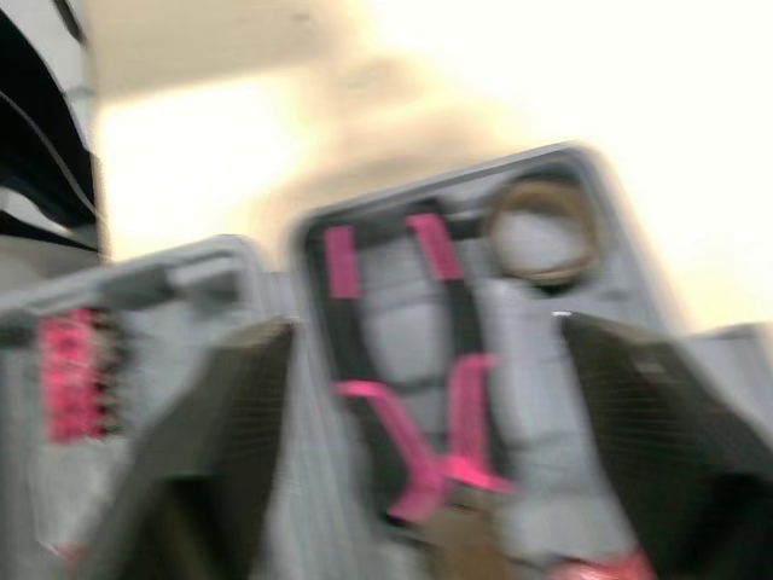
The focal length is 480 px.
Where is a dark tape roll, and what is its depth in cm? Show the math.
Position in the image: (564, 198)
Opposite edges: (484, 233), (599, 233)
Size in the image = 599 - 484 = 115 px
Physical size ~ 4.2 cm
Depth = focal length * physical size / size in the image = 480 * 4.2 / 115 = 17.5 cm
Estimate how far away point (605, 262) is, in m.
0.171
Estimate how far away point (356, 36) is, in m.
0.219
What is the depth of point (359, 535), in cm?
15.0
